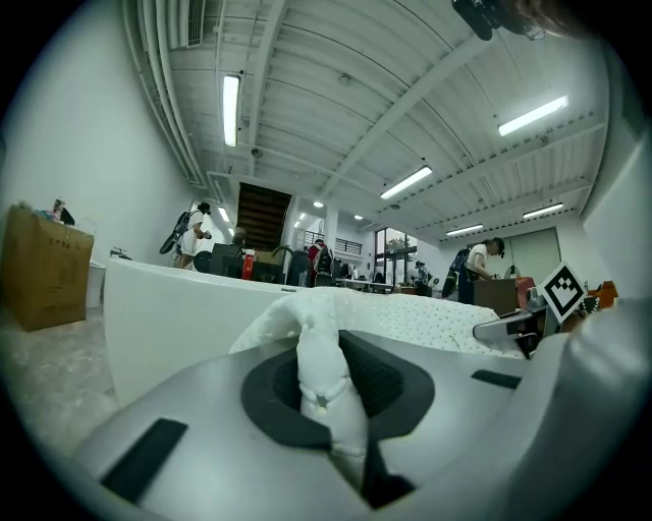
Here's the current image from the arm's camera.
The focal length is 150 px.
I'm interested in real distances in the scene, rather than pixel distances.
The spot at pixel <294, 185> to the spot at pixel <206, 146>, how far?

2.01 m

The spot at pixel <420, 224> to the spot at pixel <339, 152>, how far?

3.59 m

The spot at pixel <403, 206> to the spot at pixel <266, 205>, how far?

3.49 m

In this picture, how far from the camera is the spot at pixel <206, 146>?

2.05 m

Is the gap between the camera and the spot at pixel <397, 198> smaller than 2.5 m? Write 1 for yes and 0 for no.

0

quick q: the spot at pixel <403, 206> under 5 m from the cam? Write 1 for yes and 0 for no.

1

